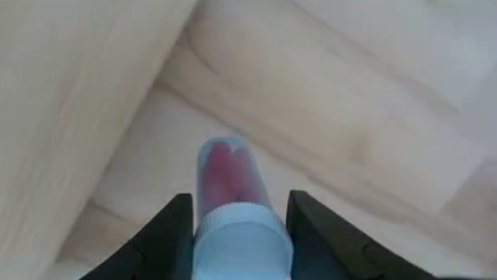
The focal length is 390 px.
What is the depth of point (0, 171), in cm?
16.9
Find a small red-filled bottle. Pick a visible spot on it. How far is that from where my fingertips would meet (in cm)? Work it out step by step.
Where the fingertips would meet: pixel (232, 210), depth ~ 10.9 cm
Small red-filled bottle: pixel (229, 209), depth ~ 9.5 cm
Forward = object depth - fingertip depth = 9.5 - 10.9 = -1.4 cm
Right of the fingertips ~ -0.2 cm
Down from the fingertips ~ -0.3 cm
Straight-line distance = sqrt(forward**2 + right**2 + down**2) = sqrt((-1.4)**2 + (-0.2)**2 + (-0.3)**2) = 1.4 cm
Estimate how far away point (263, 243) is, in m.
0.092
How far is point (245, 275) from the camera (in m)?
0.094
